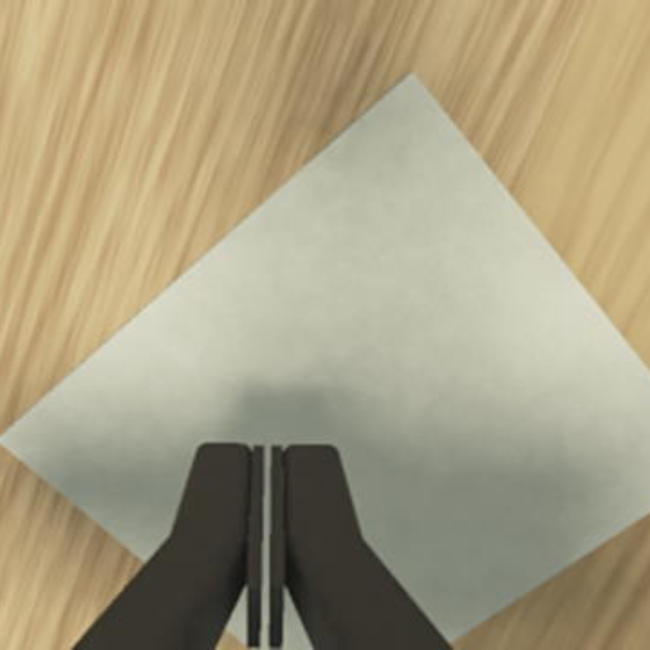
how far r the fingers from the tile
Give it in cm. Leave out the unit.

4.4

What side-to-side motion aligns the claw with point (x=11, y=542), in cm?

left by 5.8

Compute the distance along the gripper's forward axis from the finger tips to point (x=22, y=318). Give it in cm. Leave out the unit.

3.8

